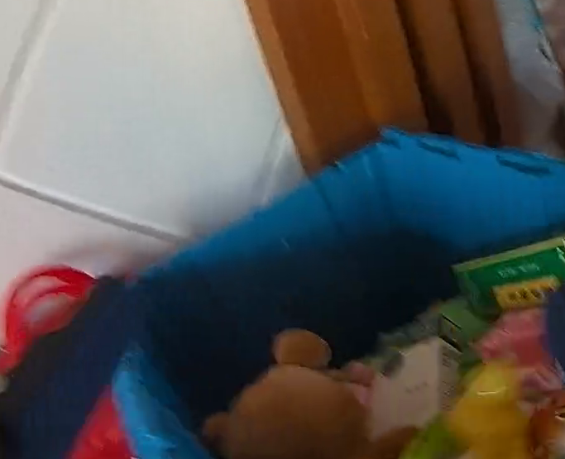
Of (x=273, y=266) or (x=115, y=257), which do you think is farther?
(x=115, y=257)

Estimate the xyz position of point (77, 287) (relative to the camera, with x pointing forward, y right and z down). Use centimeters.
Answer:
(61.2, -26.1, 8.1)

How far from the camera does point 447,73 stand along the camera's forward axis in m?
0.80

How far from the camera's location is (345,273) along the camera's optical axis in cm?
61.6

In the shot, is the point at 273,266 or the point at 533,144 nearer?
the point at 273,266

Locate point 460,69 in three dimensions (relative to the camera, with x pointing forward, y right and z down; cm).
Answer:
(81.2, 30.9, -27.2)

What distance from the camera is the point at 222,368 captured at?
1.873 ft

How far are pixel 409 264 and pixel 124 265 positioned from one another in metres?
0.40

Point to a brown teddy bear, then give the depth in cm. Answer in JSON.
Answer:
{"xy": [304, 413], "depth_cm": 35.2}

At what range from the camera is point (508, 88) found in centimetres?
90.1

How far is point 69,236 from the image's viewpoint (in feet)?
2.18

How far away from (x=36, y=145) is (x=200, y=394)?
375 millimetres

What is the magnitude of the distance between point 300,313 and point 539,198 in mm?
302

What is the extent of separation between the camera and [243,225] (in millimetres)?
552

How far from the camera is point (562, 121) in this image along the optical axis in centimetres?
100.5

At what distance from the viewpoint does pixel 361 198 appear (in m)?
0.61

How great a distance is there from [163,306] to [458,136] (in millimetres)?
591
